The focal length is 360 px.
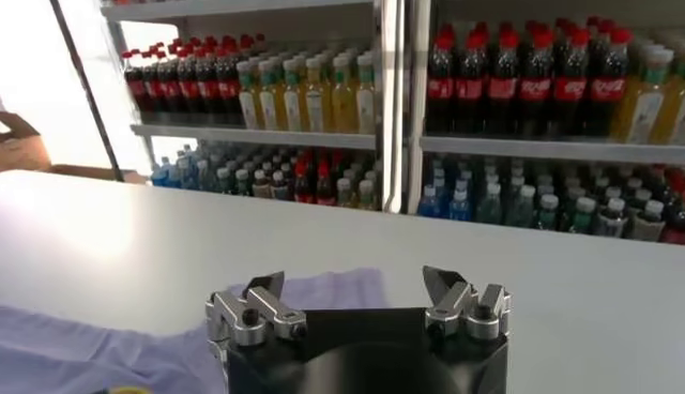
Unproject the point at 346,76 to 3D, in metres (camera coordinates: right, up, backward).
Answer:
(-0.001, 0.334, -0.950)

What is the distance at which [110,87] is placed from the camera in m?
2.043

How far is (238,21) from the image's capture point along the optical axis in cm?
127.3

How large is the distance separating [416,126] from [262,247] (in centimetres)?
61.4

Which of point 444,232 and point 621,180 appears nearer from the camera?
point 444,232

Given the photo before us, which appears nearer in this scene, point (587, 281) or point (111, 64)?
point (587, 281)

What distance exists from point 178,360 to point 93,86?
2.396 m

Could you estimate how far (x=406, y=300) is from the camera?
1.048ft

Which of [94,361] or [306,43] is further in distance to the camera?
[306,43]

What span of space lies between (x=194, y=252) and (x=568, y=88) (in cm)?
83.0

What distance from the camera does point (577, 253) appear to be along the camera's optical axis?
1.188 ft

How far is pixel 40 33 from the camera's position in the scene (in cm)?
203.4

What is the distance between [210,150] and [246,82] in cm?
39.5

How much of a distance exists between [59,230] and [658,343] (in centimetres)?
65.7

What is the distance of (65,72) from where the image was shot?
210.8 cm

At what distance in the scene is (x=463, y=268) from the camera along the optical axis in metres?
0.352

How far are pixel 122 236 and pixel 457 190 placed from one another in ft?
2.656

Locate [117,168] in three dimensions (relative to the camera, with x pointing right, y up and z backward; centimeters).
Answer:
(-80.0, 11.4, -122.8)

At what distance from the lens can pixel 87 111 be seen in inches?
85.92

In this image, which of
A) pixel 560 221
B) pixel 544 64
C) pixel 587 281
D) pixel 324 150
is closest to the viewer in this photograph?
pixel 587 281

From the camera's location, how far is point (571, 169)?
102.0cm

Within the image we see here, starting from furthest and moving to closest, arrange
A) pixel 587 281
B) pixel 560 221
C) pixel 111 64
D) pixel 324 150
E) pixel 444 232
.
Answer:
pixel 111 64
pixel 324 150
pixel 560 221
pixel 444 232
pixel 587 281

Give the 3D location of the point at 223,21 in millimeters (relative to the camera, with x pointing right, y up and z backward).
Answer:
(-454, 659, -1295)
